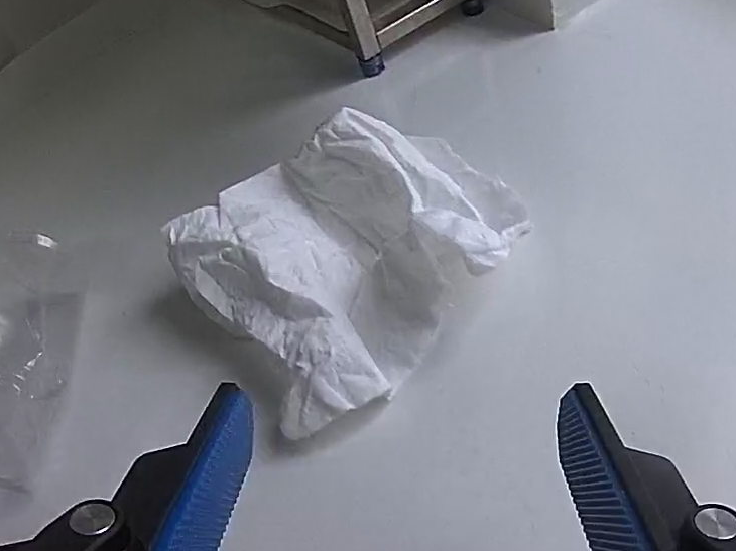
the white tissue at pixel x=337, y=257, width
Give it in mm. I'd put it at 100mm.
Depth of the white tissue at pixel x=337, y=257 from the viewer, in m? About 0.210m from the camera.
